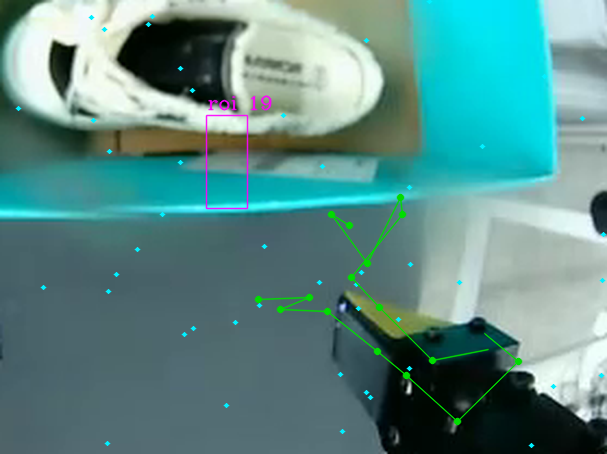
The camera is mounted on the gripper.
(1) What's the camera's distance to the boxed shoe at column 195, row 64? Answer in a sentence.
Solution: The distance from the camera to the boxed shoe at column 195, row 64 is 25.0 centimeters.
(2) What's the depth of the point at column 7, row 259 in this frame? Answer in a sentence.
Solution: The distance from the camera to the point at column 7, row 259 comes out to 30.8 centimeters.
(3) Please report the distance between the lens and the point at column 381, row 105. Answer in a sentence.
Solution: The distance from the camera to the point at column 381, row 105 comes out to 36.4 centimeters.
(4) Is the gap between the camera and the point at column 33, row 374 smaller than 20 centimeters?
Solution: No.
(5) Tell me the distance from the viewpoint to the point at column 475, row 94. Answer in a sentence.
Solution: The point at column 475, row 94 is at a depth of 31.1 centimeters.
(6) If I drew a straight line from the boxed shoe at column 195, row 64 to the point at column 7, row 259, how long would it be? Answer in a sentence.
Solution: distance from the boxed shoe at column 195, row 64 to the point at column 7, row 259 is roughly 21.7 centimeters
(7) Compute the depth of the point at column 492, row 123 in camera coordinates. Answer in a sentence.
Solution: The point at column 492, row 123 appears at a camera distance of 29.9 centimeters.
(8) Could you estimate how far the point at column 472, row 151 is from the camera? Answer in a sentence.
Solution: In this image, the depth of the point at column 472, row 151 is roughly 32.4 centimeters.
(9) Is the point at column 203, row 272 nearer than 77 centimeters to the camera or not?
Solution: Yes.
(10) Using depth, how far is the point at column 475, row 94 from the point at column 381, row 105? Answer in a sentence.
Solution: Measured in 3D, the distance from the point at column 475, row 94 to the point at column 381, row 105 is 8.3 centimeters.
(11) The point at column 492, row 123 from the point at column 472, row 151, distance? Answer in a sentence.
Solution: The point at column 472, row 151 lies at a distance from the point at column 492, row 123 of about 3.0 centimeters.
